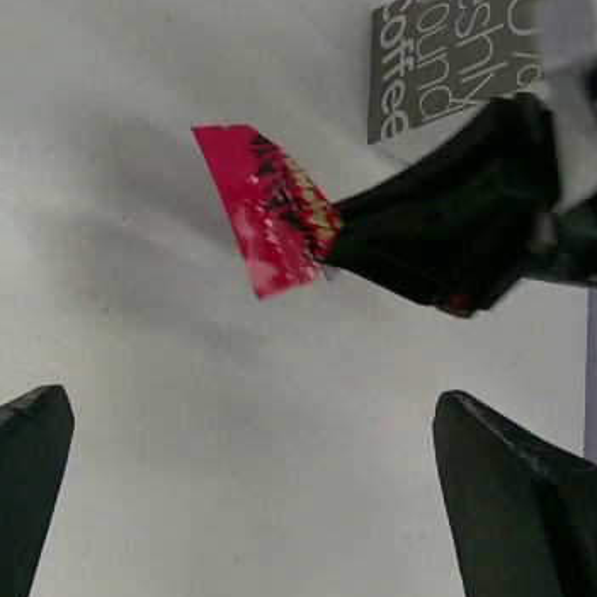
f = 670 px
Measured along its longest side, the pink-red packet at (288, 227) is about 81 millimeters.
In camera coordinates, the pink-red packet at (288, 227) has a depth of 321 millimeters.
